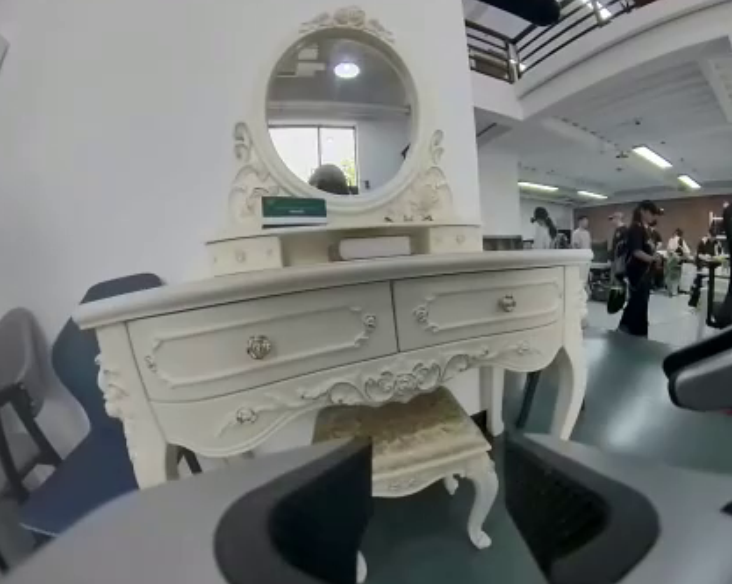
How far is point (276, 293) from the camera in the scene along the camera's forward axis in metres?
0.362

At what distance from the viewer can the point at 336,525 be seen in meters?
0.068

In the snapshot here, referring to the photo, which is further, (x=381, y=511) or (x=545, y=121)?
(x=545, y=121)

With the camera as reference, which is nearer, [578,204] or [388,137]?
[388,137]

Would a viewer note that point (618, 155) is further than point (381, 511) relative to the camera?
Yes

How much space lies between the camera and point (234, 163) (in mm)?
663

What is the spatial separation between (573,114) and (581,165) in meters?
1.441

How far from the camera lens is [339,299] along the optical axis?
1.287 ft

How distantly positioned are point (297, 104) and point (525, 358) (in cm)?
88.4

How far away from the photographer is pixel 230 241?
59.2cm

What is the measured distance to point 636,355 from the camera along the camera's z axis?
1.199 meters

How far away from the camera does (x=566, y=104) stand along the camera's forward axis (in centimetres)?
166.7

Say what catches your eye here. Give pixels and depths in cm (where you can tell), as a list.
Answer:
- stool (404,439): 46.4 cm
- oval mirror (341,109)

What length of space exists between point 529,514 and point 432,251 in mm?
663

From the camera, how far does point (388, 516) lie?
2.172ft

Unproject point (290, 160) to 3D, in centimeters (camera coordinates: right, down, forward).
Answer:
(-21.6, -35.7, 71.3)

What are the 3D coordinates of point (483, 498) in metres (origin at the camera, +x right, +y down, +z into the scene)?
(0.234, 0.461, 0.442)

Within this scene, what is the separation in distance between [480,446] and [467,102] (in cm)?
102.4
